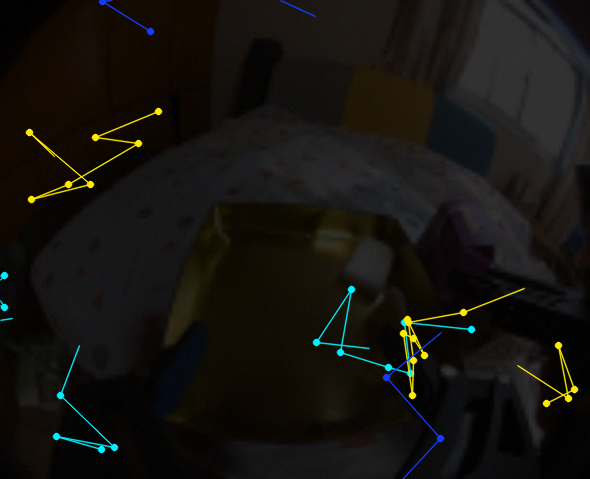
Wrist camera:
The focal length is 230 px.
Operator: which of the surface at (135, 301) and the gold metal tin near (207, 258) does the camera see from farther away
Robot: The gold metal tin near (207, 258)
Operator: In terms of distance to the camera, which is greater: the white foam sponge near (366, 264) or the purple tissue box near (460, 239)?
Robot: The white foam sponge
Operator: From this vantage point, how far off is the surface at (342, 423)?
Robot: 16.7 centimetres
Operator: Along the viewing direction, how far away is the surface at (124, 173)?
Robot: 47.9 centimetres
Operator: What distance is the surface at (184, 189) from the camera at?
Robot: 41.1 centimetres
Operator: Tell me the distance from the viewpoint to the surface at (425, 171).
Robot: 67.7 centimetres
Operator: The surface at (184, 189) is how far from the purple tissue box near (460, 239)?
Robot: 47.6 centimetres
